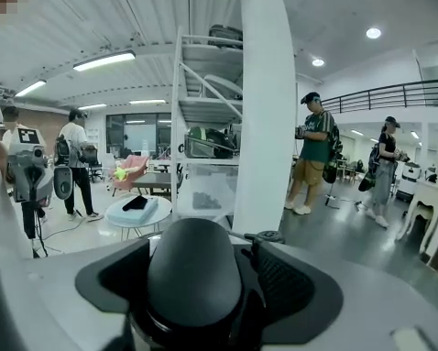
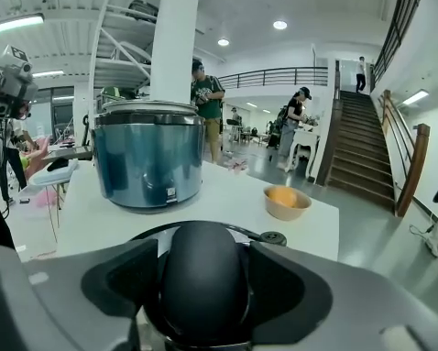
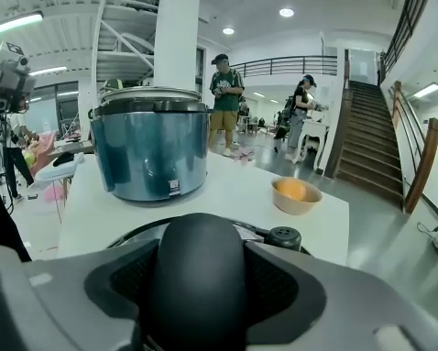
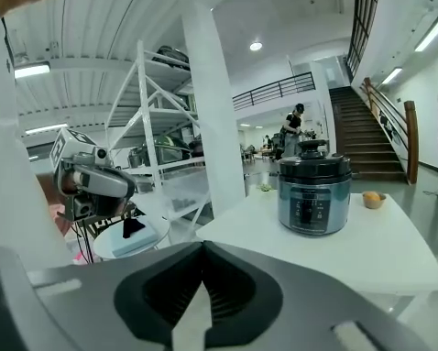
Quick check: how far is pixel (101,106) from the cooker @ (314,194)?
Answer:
About 471.1cm.
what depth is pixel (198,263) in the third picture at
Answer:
About 8.1cm.
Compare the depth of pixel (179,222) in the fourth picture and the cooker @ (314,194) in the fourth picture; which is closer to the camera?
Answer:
The cooker @ (314,194) in the fourth picture.
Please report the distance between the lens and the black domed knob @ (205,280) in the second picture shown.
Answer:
About 6.2cm.
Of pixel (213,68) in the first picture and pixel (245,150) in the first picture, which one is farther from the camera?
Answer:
Pixel (213,68) in the first picture.
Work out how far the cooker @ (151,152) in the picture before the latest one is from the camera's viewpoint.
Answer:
About 20.2cm.
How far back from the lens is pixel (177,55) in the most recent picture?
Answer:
About 98.0cm.
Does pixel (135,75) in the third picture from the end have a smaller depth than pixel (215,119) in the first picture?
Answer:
Yes.
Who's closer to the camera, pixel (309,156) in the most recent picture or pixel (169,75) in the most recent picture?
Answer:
Pixel (309,156) in the most recent picture.
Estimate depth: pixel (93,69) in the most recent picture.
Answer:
About 130.4cm.
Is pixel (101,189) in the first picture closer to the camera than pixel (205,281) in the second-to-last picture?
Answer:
No.
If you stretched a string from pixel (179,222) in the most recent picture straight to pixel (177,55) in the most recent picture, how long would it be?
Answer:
About 191.8cm.
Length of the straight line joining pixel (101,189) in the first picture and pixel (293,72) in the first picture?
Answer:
About 434.9cm.
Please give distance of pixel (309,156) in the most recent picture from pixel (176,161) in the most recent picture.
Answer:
About 93.1cm.
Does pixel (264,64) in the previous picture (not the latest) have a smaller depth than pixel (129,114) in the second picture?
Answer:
No.
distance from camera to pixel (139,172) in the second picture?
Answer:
About 21.2cm.
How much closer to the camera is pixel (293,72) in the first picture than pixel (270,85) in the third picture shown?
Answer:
486.9cm.
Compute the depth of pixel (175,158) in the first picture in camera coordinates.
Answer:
About 90.1cm.
